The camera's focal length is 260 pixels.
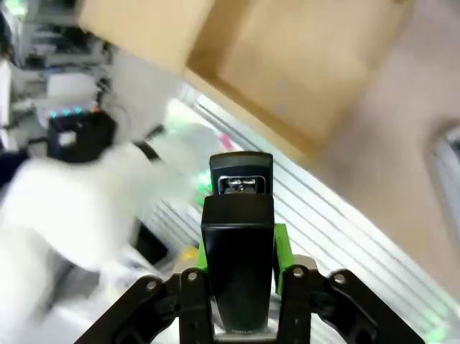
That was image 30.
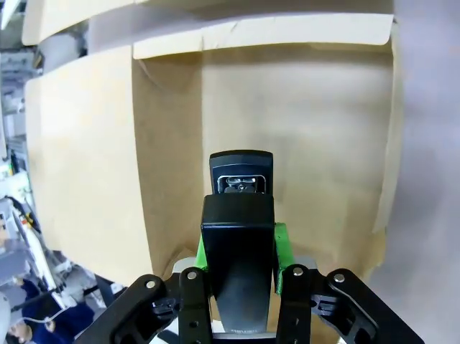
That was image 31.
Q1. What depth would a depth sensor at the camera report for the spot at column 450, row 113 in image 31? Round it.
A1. 6 in

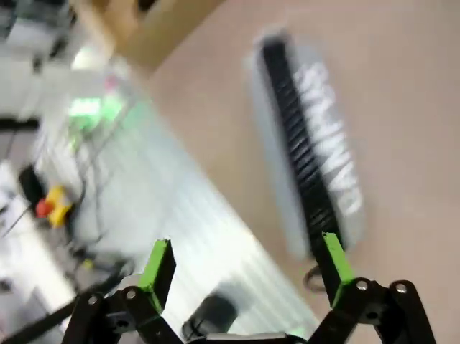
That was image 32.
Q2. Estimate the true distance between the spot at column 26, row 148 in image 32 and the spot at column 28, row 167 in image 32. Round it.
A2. 54 in

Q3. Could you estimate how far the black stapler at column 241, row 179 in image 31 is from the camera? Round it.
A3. 5 in

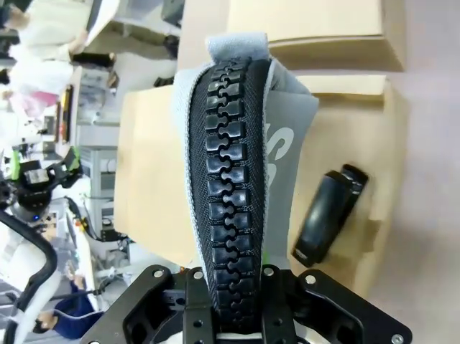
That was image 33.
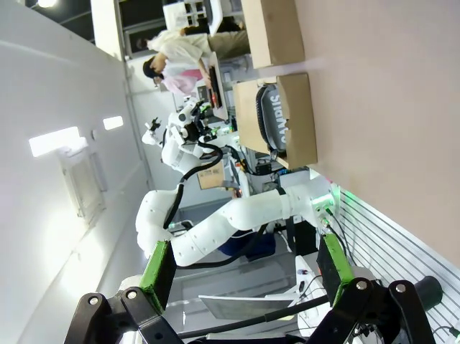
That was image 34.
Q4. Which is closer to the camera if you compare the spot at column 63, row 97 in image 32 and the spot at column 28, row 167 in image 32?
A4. The spot at column 63, row 97 in image 32

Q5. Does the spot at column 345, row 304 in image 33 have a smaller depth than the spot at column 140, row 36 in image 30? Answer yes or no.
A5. Yes

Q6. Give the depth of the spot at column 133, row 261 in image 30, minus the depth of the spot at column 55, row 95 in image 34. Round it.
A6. -65 in

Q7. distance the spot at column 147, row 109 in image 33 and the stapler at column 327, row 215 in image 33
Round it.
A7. 11 in

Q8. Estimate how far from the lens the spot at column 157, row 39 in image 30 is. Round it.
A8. 11 in

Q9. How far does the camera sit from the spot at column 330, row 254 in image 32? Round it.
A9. 4 in

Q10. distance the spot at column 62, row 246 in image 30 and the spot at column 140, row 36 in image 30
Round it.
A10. 11 in

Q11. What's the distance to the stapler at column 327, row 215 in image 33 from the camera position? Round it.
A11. 10 in

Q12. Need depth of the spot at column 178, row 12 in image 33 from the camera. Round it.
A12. 53 in

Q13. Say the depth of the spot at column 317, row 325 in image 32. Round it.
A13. 17 in

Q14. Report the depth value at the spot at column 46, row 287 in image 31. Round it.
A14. 61 in

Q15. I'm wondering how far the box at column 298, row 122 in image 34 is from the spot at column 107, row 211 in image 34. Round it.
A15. 127 in

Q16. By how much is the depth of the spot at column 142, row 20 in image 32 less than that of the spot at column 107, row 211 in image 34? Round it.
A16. 117 in

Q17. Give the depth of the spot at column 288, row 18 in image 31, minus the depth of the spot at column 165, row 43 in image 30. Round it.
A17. -7 in

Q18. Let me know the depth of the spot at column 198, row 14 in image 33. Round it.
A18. 18 in

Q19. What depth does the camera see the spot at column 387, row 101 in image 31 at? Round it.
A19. 7 in

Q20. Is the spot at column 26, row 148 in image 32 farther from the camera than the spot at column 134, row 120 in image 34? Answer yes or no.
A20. No

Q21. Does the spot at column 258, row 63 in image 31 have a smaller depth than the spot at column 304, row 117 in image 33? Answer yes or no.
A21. No

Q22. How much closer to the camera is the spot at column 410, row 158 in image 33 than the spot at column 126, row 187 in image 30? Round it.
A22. 5 in

